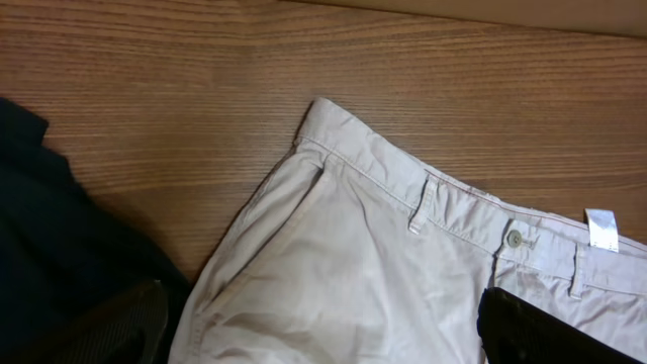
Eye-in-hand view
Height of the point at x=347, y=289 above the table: 0.0 cm.
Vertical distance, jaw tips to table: 19.3 cm.
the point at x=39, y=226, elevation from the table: 1.6 cm.
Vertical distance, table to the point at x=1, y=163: 1.6 cm.
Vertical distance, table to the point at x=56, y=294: 2.3 cm.
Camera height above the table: 28.9 cm.
